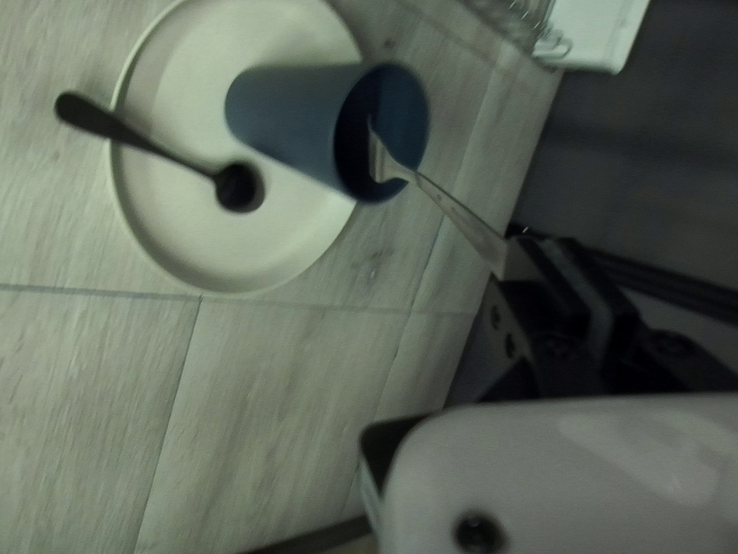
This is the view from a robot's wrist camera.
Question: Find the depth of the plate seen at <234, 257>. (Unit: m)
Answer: roughly 0.483 meters

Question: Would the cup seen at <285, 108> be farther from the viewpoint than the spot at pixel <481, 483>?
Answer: yes

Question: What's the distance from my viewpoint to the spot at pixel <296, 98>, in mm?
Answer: roughly 357 millimeters

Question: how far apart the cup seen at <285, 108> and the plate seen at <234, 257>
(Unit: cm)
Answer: roughly 16.3 centimeters

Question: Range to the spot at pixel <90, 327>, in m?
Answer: roughly 0.412 meters

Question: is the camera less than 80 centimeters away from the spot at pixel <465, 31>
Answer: yes

